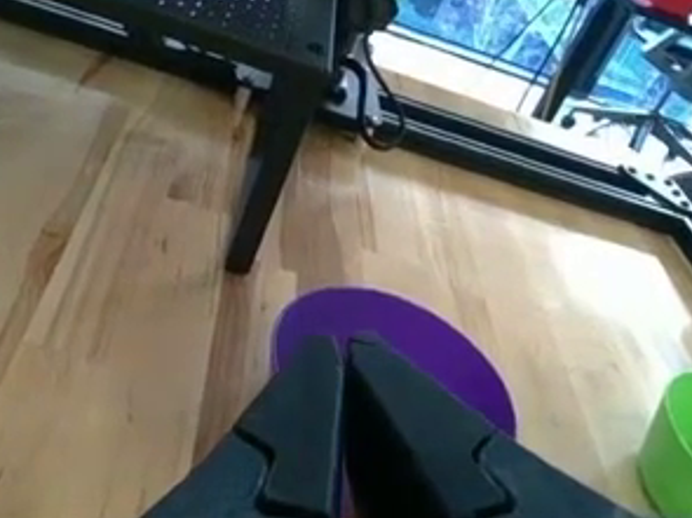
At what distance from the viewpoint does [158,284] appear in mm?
404

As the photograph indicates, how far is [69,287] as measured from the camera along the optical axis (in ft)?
1.234

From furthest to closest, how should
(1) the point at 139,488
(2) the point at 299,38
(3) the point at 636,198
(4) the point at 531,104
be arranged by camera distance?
1. (4) the point at 531,104
2. (3) the point at 636,198
3. (2) the point at 299,38
4. (1) the point at 139,488

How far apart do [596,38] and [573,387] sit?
92.79 inches

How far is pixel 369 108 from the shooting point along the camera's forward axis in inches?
24.97

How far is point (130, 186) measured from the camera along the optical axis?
1.526ft

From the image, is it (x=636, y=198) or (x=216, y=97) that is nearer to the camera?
(x=216, y=97)

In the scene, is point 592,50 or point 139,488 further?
point 592,50

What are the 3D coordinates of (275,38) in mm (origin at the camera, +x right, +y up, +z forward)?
(-35, 109, 370)

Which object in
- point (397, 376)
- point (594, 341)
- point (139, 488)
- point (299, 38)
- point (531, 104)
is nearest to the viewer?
point (397, 376)

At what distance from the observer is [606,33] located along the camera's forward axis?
2565 mm

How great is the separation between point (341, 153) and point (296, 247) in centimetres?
15.2

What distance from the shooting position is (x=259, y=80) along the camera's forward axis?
61.4 centimetres

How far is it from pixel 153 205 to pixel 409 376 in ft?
1.285

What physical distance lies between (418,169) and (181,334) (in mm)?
317

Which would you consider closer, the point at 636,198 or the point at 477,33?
the point at 636,198

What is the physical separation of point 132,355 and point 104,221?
0.342 ft

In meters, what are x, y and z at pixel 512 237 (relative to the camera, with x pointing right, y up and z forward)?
(0.128, 0.017, 0.607)

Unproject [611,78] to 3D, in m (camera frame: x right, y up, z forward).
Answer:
(1.103, 0.760, 3.271)

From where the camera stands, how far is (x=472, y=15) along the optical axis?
345.2 centimetres

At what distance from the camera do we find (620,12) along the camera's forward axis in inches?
98.69

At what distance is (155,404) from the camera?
1.114 ft

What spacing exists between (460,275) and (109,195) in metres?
0.242
